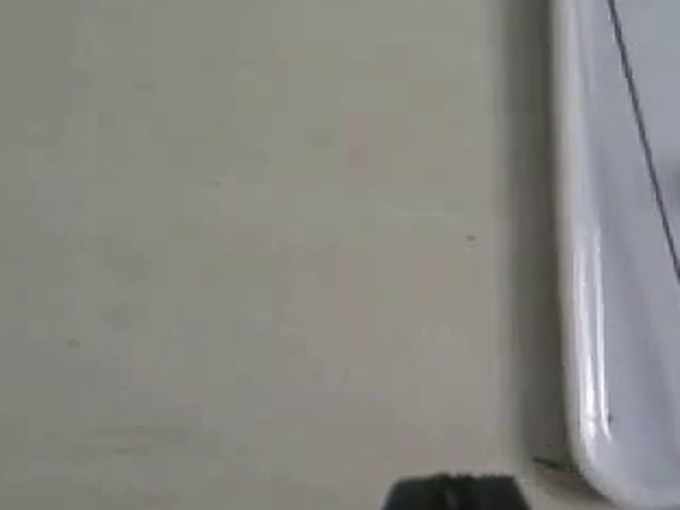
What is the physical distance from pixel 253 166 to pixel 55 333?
0.257 feet

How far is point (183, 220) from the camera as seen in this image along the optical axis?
0.339 m

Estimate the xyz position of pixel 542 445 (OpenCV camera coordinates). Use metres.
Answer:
(0.069, 0.065, 0.359)

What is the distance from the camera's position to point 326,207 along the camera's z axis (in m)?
0.348

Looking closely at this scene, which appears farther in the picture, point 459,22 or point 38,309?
point 459,22

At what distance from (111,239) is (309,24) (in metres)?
0.093

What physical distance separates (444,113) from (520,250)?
0.053m

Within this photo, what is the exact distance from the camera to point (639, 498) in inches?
14.22

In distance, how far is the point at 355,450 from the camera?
1.138ft

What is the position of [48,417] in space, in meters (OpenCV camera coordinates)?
(-0.086, 0.049, 0.330)

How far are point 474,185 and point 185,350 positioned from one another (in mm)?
109

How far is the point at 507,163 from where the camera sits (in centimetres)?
36.0

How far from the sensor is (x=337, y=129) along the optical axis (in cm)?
34.9

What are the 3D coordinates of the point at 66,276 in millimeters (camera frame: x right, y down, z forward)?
(-82, 7, 332)

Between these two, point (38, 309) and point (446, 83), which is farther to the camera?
point (446, 83)

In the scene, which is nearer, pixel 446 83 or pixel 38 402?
pixel 38 402

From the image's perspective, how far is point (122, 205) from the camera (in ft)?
1.102

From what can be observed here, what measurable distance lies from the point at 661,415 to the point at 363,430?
10.6 cm

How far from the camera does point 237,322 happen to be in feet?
1.119

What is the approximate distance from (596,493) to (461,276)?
9.0 centimetres

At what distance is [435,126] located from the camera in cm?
35.5
